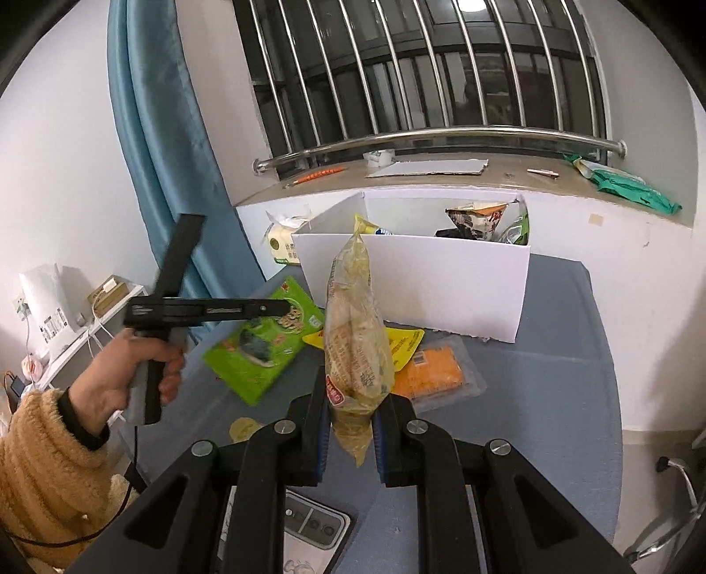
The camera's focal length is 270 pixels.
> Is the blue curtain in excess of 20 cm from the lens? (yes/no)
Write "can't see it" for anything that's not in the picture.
yes
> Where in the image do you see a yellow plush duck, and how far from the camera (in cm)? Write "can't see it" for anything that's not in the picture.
can't see it
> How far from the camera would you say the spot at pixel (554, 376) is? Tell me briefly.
21.0 cm.
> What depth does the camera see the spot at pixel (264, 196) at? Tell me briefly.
About 73.5 cm.
